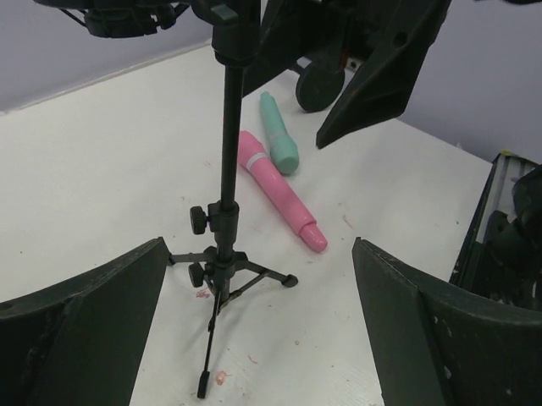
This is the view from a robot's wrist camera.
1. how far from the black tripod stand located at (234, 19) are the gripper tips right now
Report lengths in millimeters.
109 millimeters
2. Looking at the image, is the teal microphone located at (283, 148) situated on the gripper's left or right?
right
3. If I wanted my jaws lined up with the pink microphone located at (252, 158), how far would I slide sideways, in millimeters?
left: 24 millimeters
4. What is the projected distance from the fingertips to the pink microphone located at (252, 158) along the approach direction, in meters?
0.298 meters
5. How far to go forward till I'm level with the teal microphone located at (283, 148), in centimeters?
32.3 centimeters
